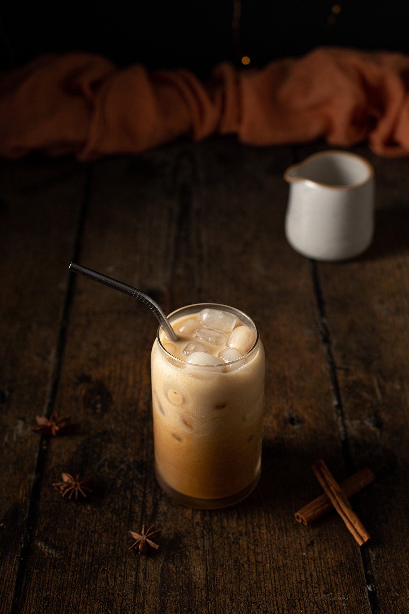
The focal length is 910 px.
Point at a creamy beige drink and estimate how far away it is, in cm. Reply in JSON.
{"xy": [208, 405], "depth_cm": 57.1}
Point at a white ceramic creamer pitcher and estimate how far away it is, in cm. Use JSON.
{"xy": [330, 205], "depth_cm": 81.4}
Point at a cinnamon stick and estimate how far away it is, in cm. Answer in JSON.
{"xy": [340, 502], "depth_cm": 61.7}
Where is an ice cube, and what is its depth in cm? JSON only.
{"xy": [217, 320], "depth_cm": 60.6}
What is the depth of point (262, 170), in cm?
99.2
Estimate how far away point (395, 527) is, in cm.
61.3
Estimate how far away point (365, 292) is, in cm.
81.2
